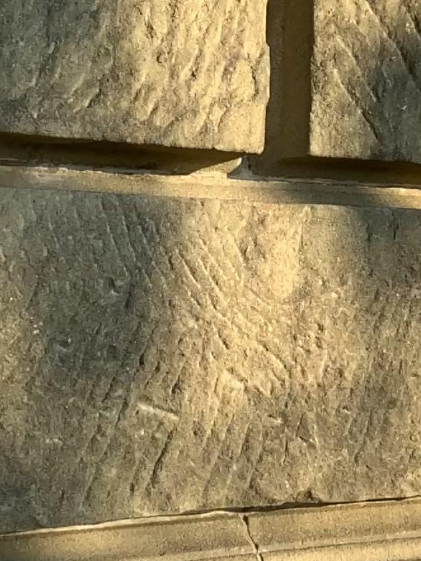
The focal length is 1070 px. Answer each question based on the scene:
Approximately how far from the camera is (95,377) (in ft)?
4.59

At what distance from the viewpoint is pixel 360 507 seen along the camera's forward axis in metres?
1.72

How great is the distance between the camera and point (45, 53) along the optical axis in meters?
1.35

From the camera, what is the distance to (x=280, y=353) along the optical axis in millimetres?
1541

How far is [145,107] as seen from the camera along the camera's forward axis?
142 cm

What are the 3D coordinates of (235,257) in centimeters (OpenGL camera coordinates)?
(3, 3, -151)

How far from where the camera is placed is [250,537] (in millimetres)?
1611

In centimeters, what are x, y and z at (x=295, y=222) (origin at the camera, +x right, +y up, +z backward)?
(12, 8, -156)

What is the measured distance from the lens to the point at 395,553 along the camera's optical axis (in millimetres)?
1714

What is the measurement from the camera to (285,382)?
1546mm

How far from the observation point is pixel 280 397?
5.06ft
